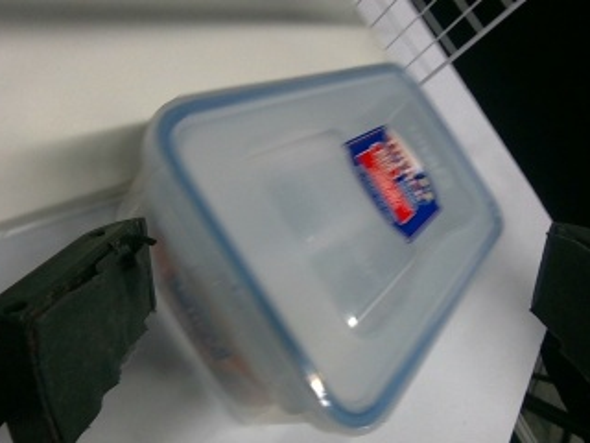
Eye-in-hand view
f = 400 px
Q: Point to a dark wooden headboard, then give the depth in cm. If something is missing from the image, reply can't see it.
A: can't see it
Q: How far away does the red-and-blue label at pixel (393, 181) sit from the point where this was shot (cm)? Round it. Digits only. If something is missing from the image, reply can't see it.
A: 18
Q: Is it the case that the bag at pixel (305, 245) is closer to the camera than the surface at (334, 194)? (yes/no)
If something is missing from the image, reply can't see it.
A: can't see it
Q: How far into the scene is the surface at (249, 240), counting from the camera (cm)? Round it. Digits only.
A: 12
